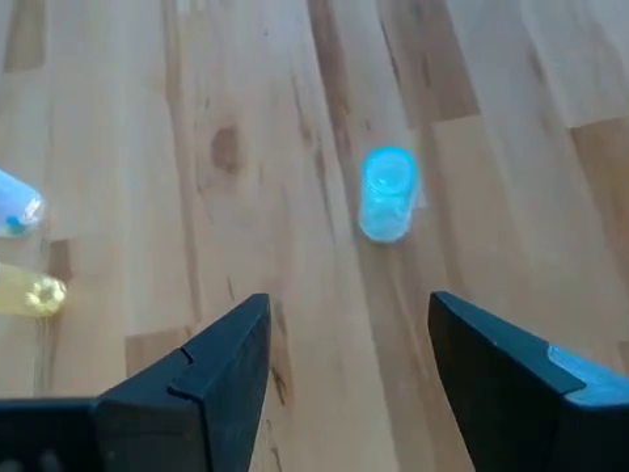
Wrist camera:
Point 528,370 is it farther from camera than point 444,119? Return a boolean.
False

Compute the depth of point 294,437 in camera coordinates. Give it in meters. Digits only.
0.211

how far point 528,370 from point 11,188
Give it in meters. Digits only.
0.265

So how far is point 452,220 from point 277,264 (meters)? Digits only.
0.100

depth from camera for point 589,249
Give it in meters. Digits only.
0.224

